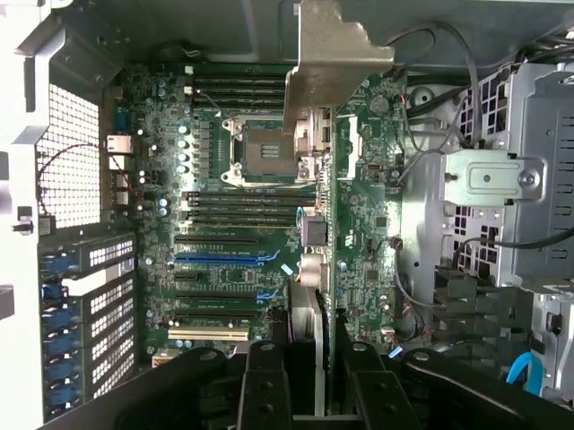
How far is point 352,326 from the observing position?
38.8 cm

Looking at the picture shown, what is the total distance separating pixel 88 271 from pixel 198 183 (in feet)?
0.46

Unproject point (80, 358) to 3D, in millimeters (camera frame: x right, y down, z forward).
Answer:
(-165, 112, 279)

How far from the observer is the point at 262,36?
31.2cm

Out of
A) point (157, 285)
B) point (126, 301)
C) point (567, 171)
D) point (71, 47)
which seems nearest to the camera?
point (71, 47)

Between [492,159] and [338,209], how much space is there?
0.15 meters

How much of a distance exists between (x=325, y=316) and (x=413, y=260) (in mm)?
300

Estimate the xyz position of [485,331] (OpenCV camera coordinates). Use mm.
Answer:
(177, 100, 310)

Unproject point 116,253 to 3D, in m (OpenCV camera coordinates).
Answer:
(-0.161, 0.033, 0.333)

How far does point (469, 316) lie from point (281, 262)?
0.19 m

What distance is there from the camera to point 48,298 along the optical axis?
10.31 inches

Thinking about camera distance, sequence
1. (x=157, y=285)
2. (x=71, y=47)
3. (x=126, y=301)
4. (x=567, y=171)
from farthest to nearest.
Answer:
(x=157, y=285), (x=126, y=301), (x=567, y=171), (x=71, y=47)

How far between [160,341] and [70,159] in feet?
0.70

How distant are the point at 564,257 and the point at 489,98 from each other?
0.16 metres

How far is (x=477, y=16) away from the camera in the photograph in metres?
0.27

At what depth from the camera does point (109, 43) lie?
0.29 meters

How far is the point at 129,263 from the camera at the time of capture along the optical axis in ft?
1.19

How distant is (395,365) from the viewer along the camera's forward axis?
10.6 centimetres

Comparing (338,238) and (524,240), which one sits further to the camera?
(338,238)

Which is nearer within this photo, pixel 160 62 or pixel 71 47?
pixel 71 47

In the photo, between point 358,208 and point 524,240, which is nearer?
point 524,240

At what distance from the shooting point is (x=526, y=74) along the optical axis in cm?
29.8

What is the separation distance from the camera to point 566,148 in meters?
0.30
